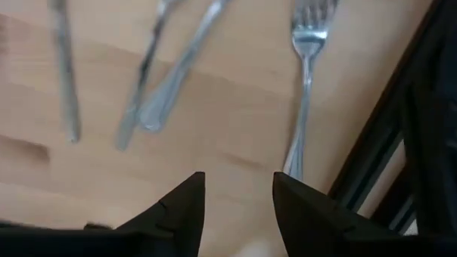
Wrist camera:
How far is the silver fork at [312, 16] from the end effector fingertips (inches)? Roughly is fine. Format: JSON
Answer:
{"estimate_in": 5}
